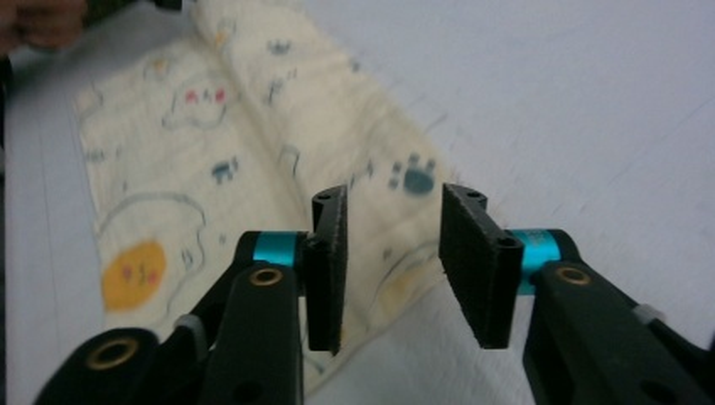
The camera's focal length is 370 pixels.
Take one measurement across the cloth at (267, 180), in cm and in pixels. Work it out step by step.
Actual span: about 18.3 cm
Edges: (105, 319), (378, 86)
Span in the image = sqrt((378 - 105)^2 + (319 - 86)^2) = 359 px
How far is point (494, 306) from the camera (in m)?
0.072
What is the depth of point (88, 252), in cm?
19.6
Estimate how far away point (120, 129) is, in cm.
25.2
